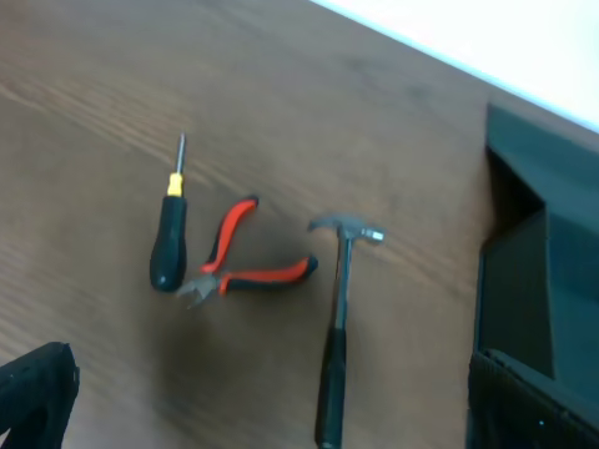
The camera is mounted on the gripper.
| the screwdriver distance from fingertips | 20.5 centimeters. |
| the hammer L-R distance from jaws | 6.5 centimeters to the right. |
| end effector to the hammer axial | 23.9 centimeters. |
